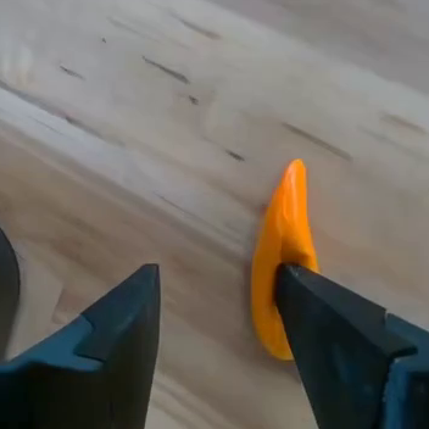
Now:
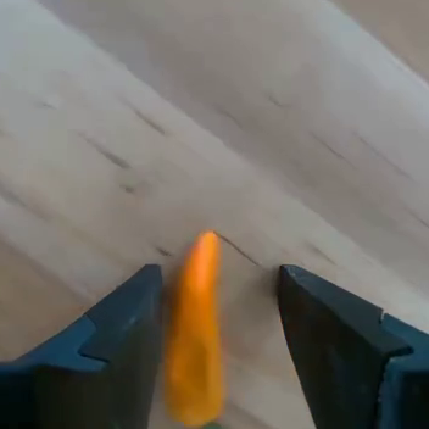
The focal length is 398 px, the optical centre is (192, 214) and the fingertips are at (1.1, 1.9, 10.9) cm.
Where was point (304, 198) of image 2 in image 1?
[376, 66]
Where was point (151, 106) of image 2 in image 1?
[198, 12]
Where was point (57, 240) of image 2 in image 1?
[135, 163]
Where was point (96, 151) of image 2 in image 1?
[159, 71]
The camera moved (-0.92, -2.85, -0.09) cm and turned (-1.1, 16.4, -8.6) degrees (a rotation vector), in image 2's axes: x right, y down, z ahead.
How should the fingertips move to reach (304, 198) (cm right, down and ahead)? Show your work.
In image 1: (376, 66)
Lens distortion: small
Without the rotation = (376, 66) rotated by (1.1, -16.4, 8.6) degrees = (270, 90)
Shift in y = 90 − 198 = -108 px
Pixels from centre = 90 − 214 = -124 px
Depth = (focal length × move down − pixels from centre × move ahead) / shift = (398 × (-2.85) − (-124) × (-0.09)) / (-108) = (-1134.3 − 11.16) / (-108) = -1145.46 / (-108) = 10.6 cm
Right of the camera = (x − centre x) × depth / focal length = (304 − 192) × 10.6 / 398 = 3.0 cm
Down from the camera = (y − centre y) × depth / focal length = (198 − 214) × 10.6 / 398 = -0.4 cm
From the fingertips = (right, down, depth) − fingertips = (3.0, -0.4, 10.6) − (1.1, 1.9, 10.9) = (1.9, -2.3, -0.3) cm
Is that point where the fingertips would close? no
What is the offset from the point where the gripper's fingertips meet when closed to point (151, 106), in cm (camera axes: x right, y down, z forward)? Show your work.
In image 1: (198, 12)
Lens distortion: small
Without the rotation = (198, 12) rotated by (1.1, -16.4, 8.6) degrees = (114, -9)
Shift in y = -9 − 106 = -115 px
Pixels from centre = -9 − 214 = -223 px
Depth = (focal length × move down − pixels from centre × move ahead) / shift = (398 × (-2.85) − (-223) × (-0.09)) / (-115) = (-1134.3 − 20.07) / (-115) = -1154.37 / (-115) = 10.0 cm
Right of the camera = (x − centre x) × depth / focal length = (151 − 192) × 10.0 / 398 = -1.0 cm
Down from the camera = (y − centre y) × depth / focal length = (106 − 214) × 10.0 / 398 = -2.7 cm
From the fingertips = (right, down, depth) − fingertips = (-1.0, -2.7, 10.0) − (1.1, 1.9, 10.9) = (-2.1, -4.6, -0.9) cm
Is that point where the fingertips would close? no
